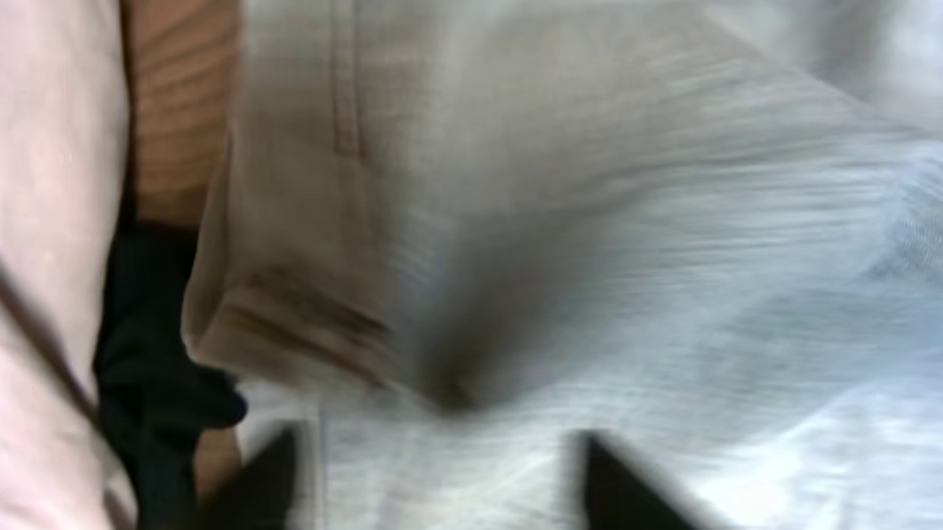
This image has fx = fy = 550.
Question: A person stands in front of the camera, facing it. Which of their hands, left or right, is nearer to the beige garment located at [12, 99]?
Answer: right

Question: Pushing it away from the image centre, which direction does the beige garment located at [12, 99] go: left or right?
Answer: left

